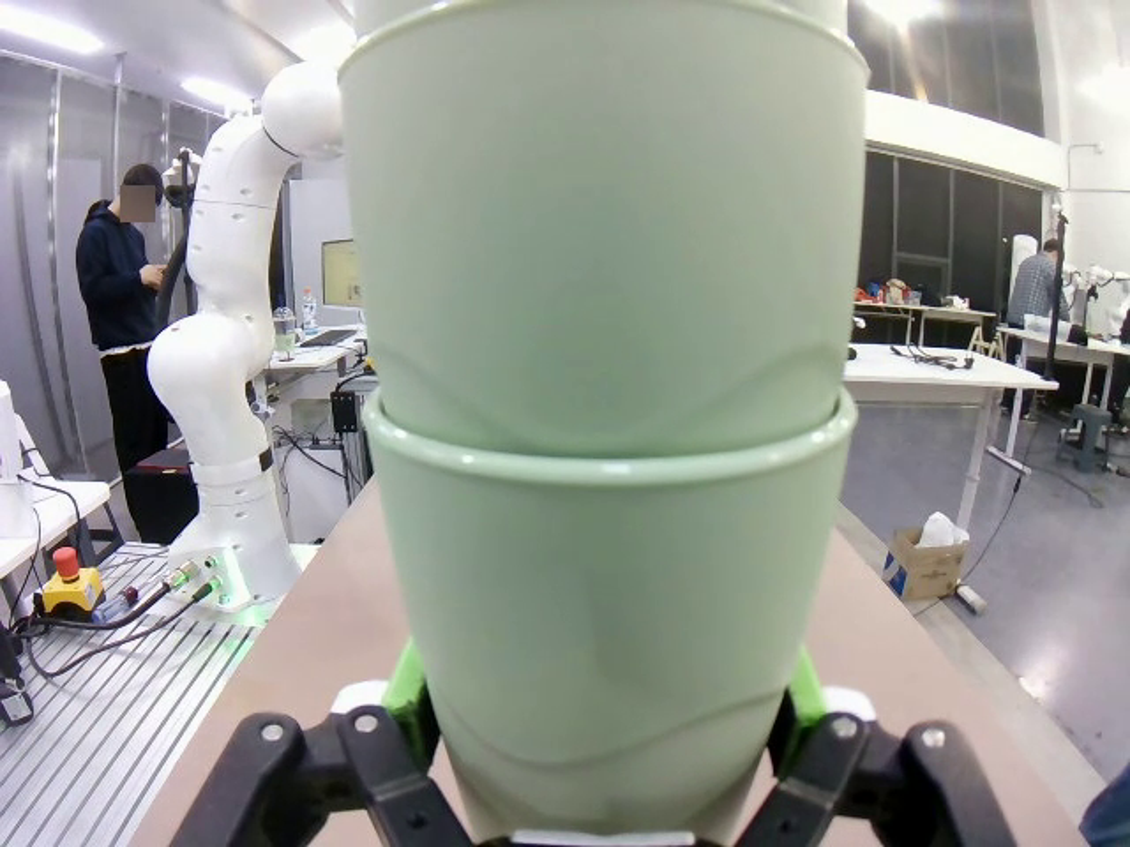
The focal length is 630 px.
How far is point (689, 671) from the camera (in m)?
0.083
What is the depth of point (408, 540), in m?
0.086
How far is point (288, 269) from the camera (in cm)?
335.2
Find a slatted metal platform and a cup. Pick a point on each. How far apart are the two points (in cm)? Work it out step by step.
Slatted metal platform: at (83, 768), depth ≈ 47.2 cm
Cup: at (610, 609), depth ≈ 8.2 cm
Difference across the image ≈ 60.4 cm
Depth difference = 47.2 − 8.2 = 39.0 cm
Straight-line distance = √(difference across the image² + depth difference²) = √(60.4² + 39.0²) = 71.9 cm
